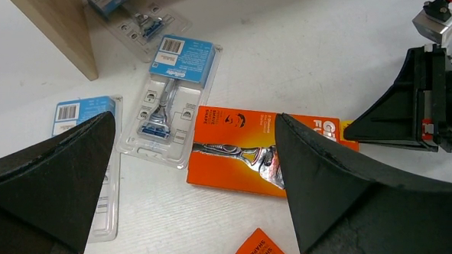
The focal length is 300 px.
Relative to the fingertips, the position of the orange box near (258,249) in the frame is lower.
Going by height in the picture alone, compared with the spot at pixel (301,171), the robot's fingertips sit higher.
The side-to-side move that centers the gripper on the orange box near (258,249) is 6.2 cm to the right.
